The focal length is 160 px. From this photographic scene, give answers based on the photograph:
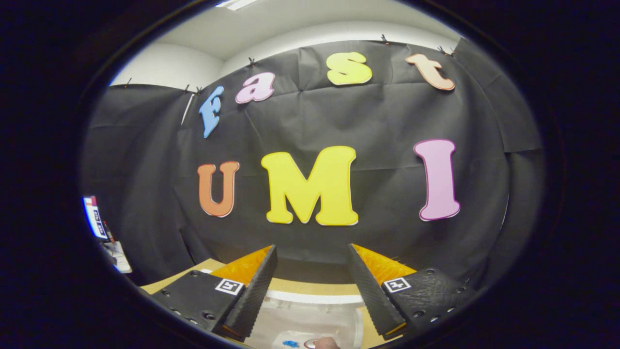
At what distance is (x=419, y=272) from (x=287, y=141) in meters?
0.546

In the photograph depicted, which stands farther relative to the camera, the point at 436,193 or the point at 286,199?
the point at 286,199

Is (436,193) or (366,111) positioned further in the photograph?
(366,111)

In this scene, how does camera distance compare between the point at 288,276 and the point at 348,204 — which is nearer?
the point at 348,204

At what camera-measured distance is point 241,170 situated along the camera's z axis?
599mm

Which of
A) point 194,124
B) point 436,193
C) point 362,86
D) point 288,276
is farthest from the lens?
point 194,124

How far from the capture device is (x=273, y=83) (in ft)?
1.866

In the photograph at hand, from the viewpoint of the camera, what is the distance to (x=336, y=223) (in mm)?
496

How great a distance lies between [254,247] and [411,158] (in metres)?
0.727

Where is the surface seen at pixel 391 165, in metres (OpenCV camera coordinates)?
(0.249, -0.056, 0.440)

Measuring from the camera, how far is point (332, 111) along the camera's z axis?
0.497m

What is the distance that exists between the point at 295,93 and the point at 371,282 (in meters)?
0.678

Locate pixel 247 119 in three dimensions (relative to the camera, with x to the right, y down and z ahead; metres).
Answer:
(-0.287, -0.310, 0.594)

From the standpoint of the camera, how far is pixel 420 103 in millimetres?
386

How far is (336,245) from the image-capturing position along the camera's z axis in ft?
1.634

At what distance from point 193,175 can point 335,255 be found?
2.776 feet

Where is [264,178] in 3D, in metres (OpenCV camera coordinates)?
(-0.182, -0.011, 0.566)

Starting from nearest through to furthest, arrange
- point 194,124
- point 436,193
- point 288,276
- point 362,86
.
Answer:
1. point 436,193
2. point 362,86
3. point 288,276
4. point 194,124

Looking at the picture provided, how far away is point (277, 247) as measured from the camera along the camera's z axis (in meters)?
0.561

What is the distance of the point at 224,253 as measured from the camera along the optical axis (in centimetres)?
63.7

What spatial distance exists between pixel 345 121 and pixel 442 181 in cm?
40.0

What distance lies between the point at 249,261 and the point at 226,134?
0.718 metres

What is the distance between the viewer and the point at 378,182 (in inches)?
17.86
